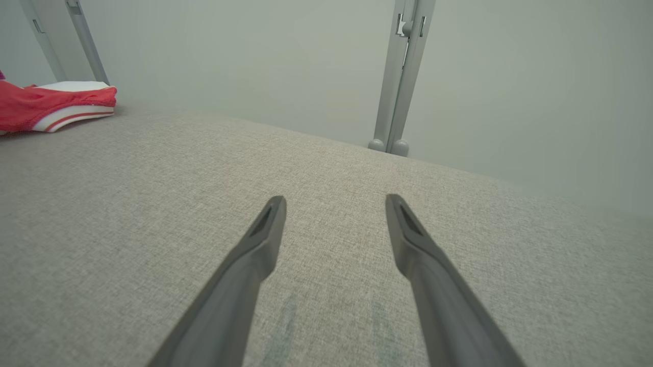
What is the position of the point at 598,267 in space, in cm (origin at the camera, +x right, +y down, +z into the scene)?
(19.1, 5.9, 16.7)

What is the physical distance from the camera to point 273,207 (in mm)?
96

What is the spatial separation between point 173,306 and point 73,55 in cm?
103.6

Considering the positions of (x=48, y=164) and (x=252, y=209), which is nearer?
(x=252, y=209)

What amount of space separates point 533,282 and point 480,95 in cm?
44.3

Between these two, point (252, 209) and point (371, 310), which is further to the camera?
point (252, 209)

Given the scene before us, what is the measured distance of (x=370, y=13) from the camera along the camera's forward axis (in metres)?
0.470

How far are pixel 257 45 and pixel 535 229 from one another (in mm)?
615

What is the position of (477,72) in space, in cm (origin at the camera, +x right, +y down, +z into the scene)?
(28.6, -20.9, 46.9)

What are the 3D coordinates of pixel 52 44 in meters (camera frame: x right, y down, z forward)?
(-0.794, -0.401, 0.671)

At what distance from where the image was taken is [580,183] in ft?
1.649

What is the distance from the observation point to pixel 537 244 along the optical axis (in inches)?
7.13

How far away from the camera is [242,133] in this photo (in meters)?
0.313

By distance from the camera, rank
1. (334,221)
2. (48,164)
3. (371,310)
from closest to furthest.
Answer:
1. (371,310)
2. (334,221)
3. (48,164)

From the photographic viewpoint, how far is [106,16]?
67.6 centimetres

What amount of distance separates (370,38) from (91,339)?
0.558 meters

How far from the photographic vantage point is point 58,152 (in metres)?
0.242

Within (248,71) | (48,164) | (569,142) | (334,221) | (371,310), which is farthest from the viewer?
(248,71)

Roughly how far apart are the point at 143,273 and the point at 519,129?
24.52 inches

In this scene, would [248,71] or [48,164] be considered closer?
[48,164]

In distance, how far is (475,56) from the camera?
0.457 metres

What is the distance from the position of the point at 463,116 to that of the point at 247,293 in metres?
0.569

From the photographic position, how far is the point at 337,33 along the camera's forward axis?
19.97 inches
